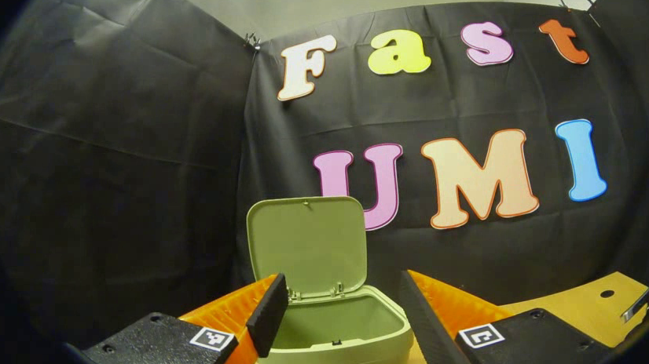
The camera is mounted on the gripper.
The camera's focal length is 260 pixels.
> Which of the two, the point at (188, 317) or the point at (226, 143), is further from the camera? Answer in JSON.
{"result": "point at (226, 143)"}
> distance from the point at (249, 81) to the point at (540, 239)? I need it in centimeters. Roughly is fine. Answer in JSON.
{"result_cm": 133}
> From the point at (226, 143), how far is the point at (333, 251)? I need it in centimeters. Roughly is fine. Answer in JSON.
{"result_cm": 70}
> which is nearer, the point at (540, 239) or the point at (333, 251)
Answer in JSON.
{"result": "point at (333, 251)"}
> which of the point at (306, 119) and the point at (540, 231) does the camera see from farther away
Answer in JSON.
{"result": "point at (306, 119)"}
